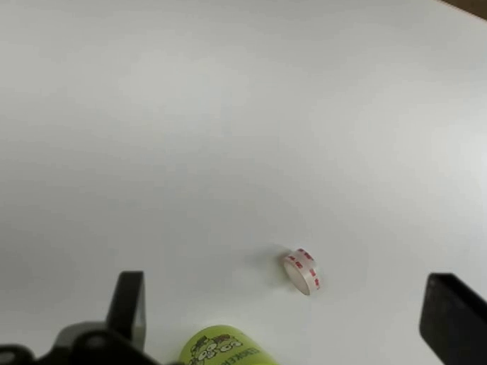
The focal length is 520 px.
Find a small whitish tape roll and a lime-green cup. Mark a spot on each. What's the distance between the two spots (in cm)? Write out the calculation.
Small whitish tape roll: pixel (301, 267), depth: about 49.1 cm
Lime-green cup: pixel (223, 356), depth: about 45.4 cm
Gap across the image: about 10.7 cm
Depth gap = 49.1 - 45.4 = 3.7 cm
Total distance = sqrt(gap across the image^2 + depth gap^2) = sqrt(10.7^2 + 3.7^2) = 11.3 cm
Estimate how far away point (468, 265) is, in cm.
59.3
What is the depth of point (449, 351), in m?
0.145
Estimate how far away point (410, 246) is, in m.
0.565
